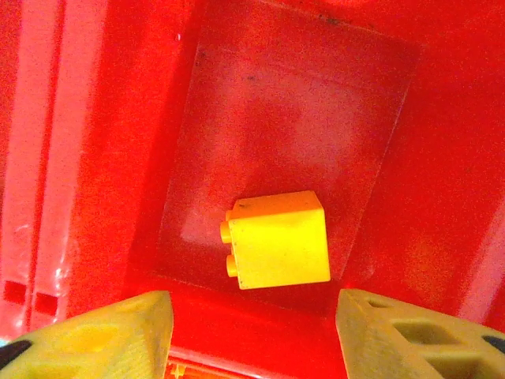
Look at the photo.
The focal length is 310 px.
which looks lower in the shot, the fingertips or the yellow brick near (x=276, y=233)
the fingertips
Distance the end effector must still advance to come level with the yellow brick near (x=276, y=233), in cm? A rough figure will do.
4
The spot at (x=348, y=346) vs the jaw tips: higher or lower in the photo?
lower
